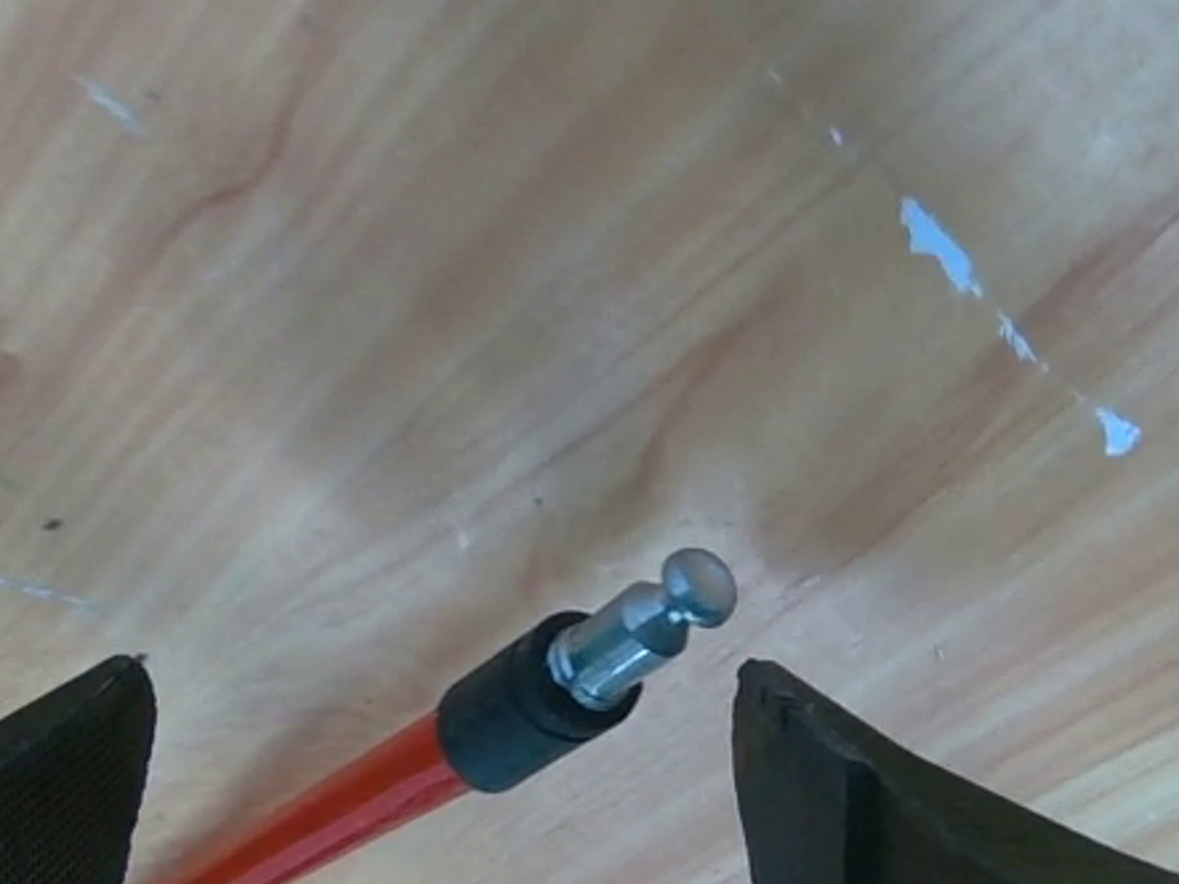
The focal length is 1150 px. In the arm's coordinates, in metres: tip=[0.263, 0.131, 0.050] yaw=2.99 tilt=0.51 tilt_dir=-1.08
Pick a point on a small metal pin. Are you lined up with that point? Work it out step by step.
Small metal pin: at (613, 648)
Where the gripper would land: (461, 672)
Error right in the picture ≈ 0.022 m
Error up in the picture ≈ 0.013 m
Picture right, in the arm's axes = (cos(yaw), sin(yaw)) = (cos(2.99), sin(2.99)) = (-0.989, 0.151)
Picture up, in the arm's axes = (-sin(yaw), cos(yaw)) = (-0.151, -0.989)
Move = error right · picture right + error up · picture up = 0.022 · (-0.989, 0.151) + 0.013 · (-0.151, -0.989) = (-0.024, -0.010) m
Goal = tip + move = (0.263, 0.131) + (-0.024, -0.010) = (0.239, 0.121) m
Distance to move = √((-0.024)² + (-0.010)²) = 0.026 m
Lined up (within 0.02 m)? 0.026 ≥ 0.02, so no
